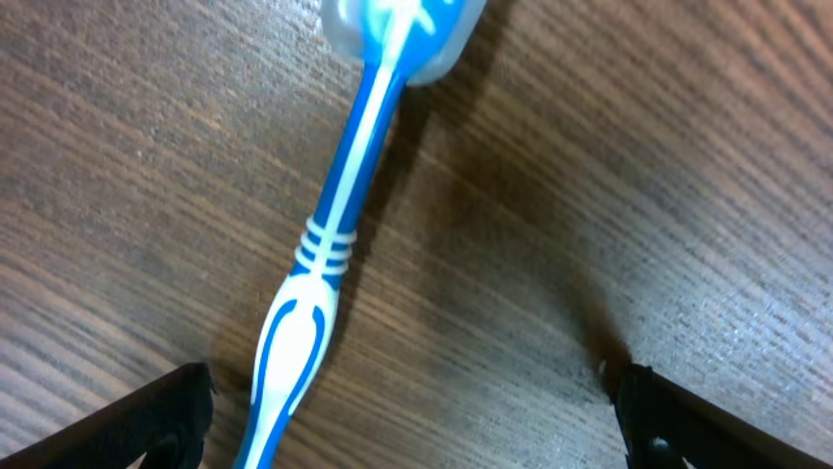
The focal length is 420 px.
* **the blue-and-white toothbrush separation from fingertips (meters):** 0.072
